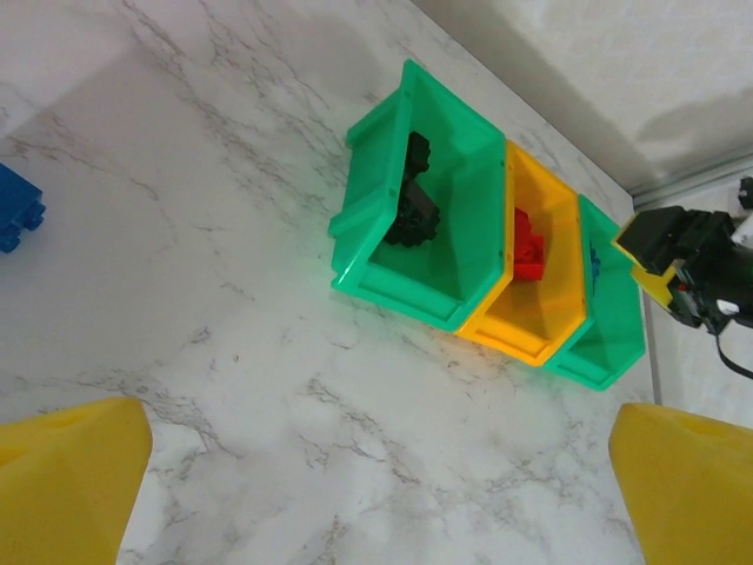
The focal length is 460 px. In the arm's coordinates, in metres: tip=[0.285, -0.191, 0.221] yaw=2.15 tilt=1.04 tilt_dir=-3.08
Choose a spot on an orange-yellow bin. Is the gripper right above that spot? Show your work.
Orange-yellow bin: pixel (553, 308)
Going straight down, the gripper lands at: (132, 429)
Offset right in the picture ≈ 0.343 m
Offset up in the picture ≈ 0.119 m
Picture right, in the arm's axes = (cos(yaw), sin(yaw)) = (cos(2.15), sin(2.15)) = (-0.547, 0.837)
Picture up, in the arm's axes = (-sin(yaw), cos(yaw)) = (-0.837, -0.547)
Move = offset right × picture right + offset up × picture up = 0.343 × (-0.547, 0.837) + 0.119 × (-0.837, -0.547) = (-0.287, 0.222) m
New position = tip + move = (0.285, -0.191) + (-0.287, 0.222) = (-0.002, 0.031) m
Distance to move = √((-0.287)² + 0.222²) = 0.363 m
Lined up (within 0.02 m)? 0.363 ≥ 0.02, so no
